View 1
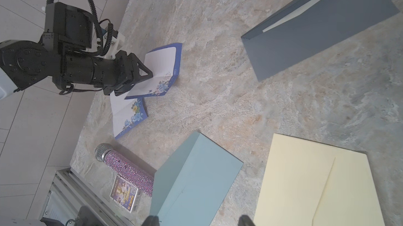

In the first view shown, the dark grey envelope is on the right.
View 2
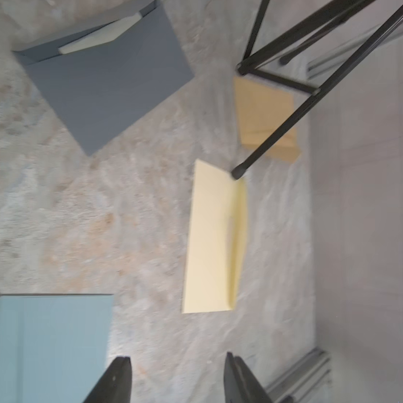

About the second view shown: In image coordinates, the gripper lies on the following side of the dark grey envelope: right.
